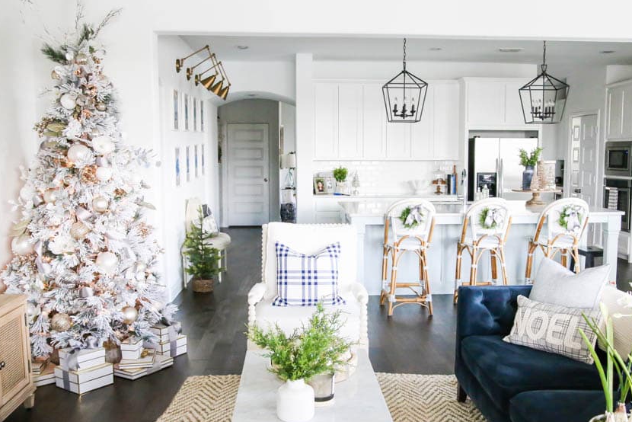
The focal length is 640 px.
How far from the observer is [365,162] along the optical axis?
8.84 metres

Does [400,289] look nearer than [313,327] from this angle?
No

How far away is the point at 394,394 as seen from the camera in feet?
12.5

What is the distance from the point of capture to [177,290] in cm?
666

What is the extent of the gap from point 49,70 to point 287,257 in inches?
93.9

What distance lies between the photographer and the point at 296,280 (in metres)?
4.20

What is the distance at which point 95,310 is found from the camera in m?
4.14

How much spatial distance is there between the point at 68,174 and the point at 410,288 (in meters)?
3.52

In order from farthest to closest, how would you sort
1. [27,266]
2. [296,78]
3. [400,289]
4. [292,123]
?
[292,123] → [296,78] → [400,289] → [27,266]

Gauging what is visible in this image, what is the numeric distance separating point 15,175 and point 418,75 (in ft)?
19.3

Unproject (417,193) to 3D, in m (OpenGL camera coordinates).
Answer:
(1.42, 0.24, -8.83)

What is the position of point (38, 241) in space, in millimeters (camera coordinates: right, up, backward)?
(-1742, -195, -4054)

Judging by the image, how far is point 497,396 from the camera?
2.91 m

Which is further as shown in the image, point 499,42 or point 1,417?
point 499,42

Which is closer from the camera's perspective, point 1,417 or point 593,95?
point 1,417

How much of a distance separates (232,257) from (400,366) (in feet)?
15.9

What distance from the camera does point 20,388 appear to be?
3.51 meters

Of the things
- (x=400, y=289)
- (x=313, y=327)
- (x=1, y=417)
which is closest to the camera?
(x=313, y=327)

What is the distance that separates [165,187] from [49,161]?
2131 mm

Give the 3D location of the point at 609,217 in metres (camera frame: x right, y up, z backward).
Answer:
(2.84, -0.06, -6.05)

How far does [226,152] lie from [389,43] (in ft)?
18.9

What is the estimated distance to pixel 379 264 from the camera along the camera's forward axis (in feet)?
20.5

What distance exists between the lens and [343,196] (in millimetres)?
8492
